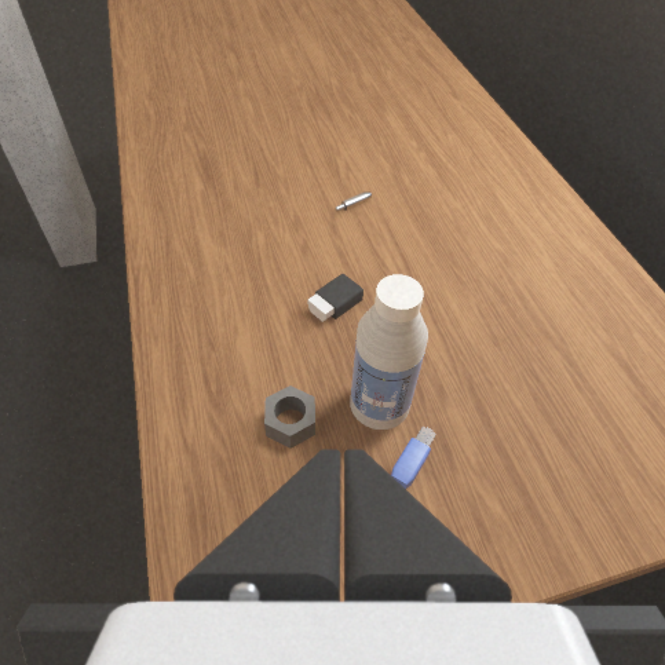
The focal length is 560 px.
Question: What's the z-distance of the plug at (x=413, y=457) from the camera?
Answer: 41.9 cm.

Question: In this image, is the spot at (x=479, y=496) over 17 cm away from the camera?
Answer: Yes.

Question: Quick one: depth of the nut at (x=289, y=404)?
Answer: 45.0 cm.

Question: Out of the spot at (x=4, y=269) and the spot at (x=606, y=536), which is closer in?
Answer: The spot at (x=606, y=536).

